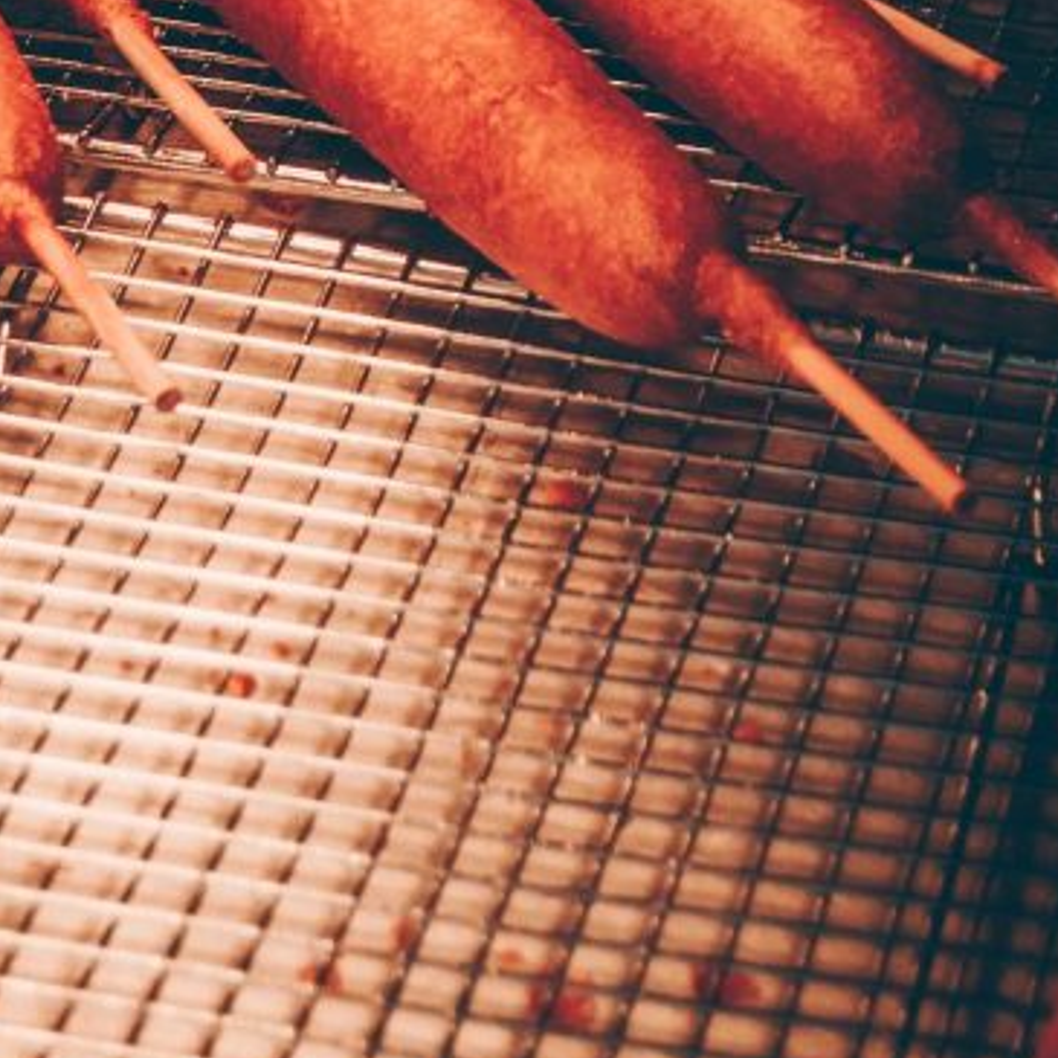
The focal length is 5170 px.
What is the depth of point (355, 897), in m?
0.789
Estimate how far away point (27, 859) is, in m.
0.795
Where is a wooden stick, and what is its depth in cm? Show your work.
Location: (815, 369)
Opposite edges: (705, 265), (960, 500)
Span in pixels = sqrt((960 - 705)**2 + (500 - 265)**2) = 347 px
Real span ~ 5.6 cm
Depth = focal length * real span / span in pixels = 5170 * 5.6 / 347 = 83.4 cm
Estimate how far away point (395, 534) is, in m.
0.843
